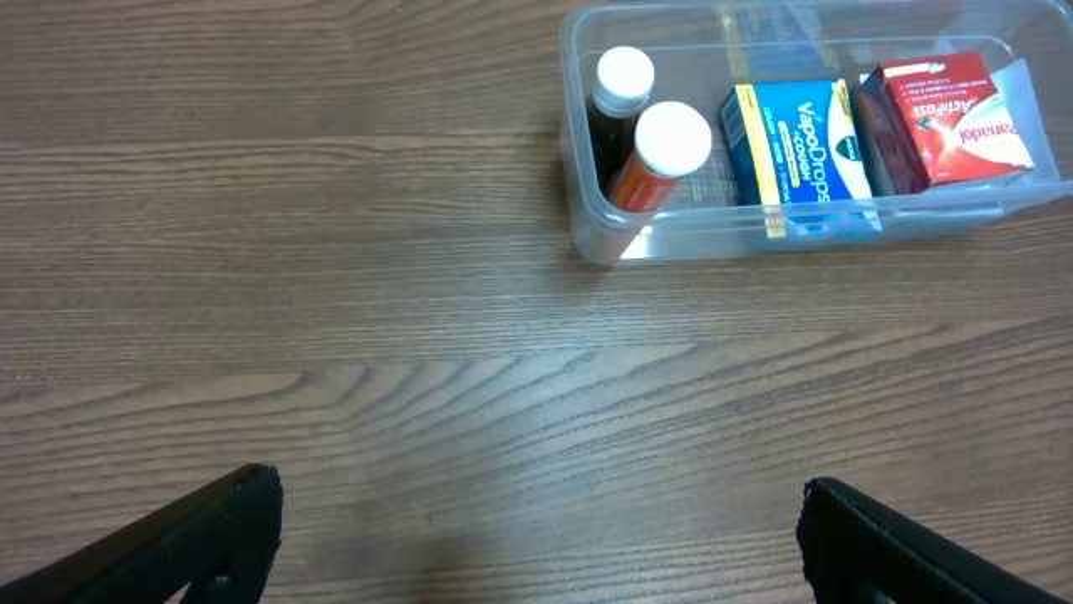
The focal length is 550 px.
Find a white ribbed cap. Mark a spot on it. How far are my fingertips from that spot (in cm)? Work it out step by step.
Where the fingertips would meet: pixel (533, 496), depth ≈ 9.5 cm
White ribbed cap: pixel (624, 69), depth ≈ 27.2 cm
Forward = object depth − fingertip depth = 27.2 − 9.5 = 17.7 cm
Right of the fingertips ≈ 4.4 cm
Down from the fingertips ≈ -15.1 cm
Distance = √(forward² + right² + down²) = √(17.7² + 4.4² + (-15.1)²) = 23.7 cm
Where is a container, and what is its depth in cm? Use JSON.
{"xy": [728, 42], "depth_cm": 33.2}
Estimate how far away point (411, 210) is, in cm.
36.5
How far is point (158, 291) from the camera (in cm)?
33.7
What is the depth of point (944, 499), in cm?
35.1
